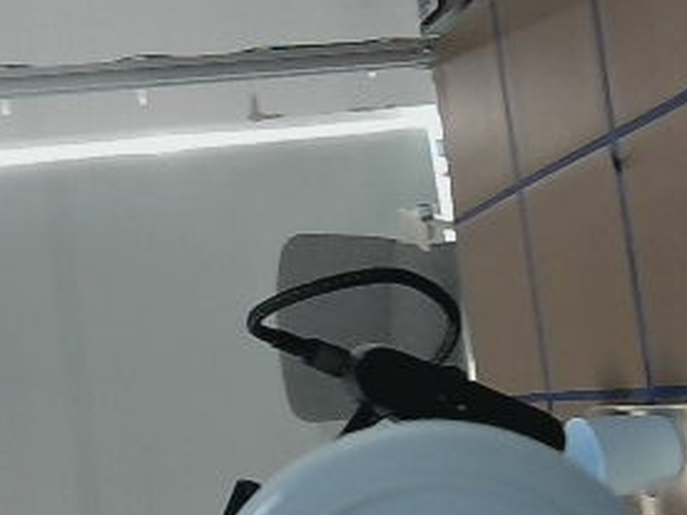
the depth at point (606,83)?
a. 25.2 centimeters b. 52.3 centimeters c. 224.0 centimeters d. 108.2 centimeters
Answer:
d. 108.2 centimeters
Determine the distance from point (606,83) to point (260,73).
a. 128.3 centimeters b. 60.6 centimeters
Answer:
b. 60.6 centimeters
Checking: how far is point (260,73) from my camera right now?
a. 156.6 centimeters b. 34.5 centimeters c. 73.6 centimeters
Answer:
a. 156.6 centimeters
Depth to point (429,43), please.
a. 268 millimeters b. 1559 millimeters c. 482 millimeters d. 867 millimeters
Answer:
b. 1559 millimeters
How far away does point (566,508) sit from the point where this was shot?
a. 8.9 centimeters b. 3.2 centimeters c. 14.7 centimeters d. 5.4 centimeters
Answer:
c. 14.7 centimeters
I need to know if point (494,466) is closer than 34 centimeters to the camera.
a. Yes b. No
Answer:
a. Yes
